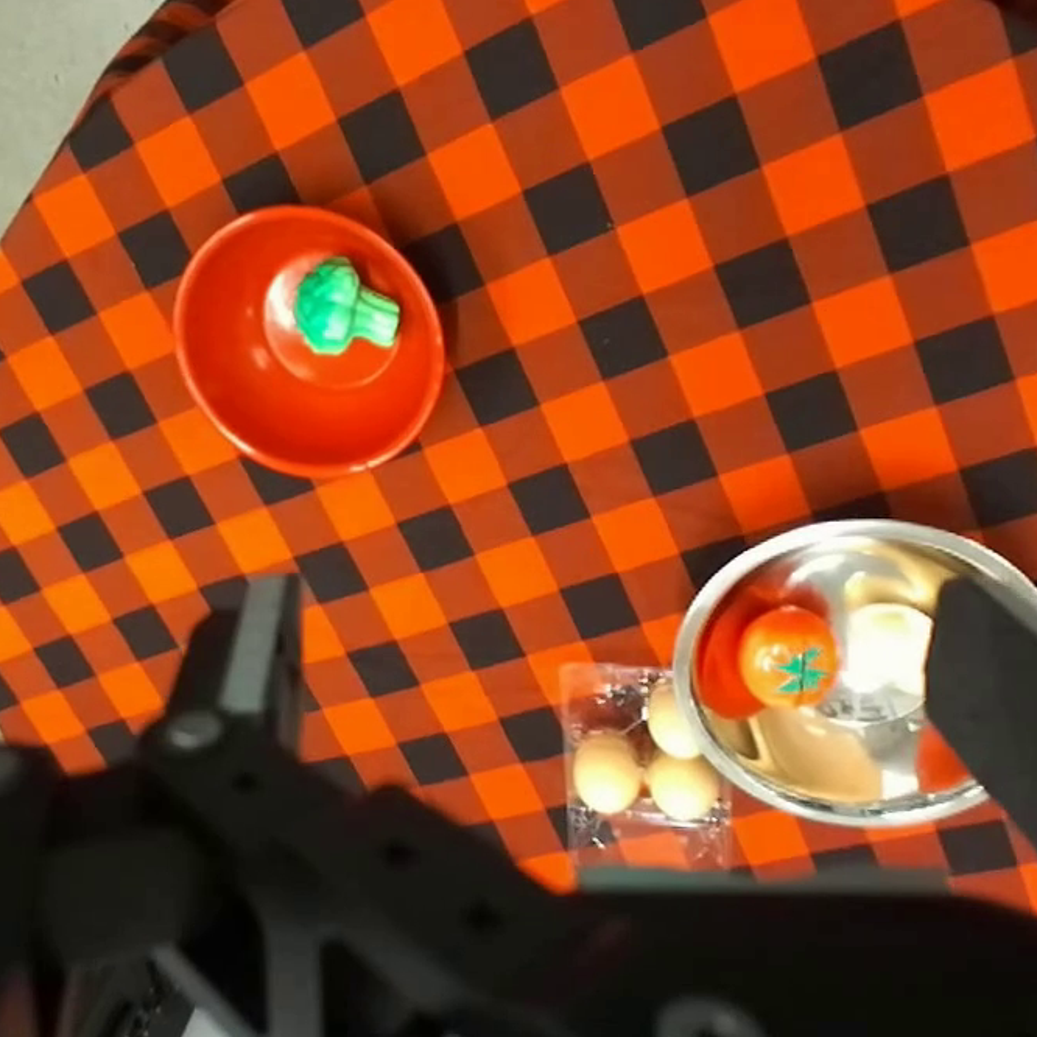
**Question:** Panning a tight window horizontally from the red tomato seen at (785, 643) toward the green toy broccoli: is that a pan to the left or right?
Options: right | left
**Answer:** left

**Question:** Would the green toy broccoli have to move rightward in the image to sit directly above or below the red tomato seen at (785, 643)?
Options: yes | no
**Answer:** yes

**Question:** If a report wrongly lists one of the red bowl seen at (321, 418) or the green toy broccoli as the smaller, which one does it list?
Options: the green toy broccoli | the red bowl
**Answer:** the red bowl

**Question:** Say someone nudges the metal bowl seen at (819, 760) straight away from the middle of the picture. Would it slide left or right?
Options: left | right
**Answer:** right

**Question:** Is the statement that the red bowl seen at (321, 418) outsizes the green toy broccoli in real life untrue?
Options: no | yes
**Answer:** no

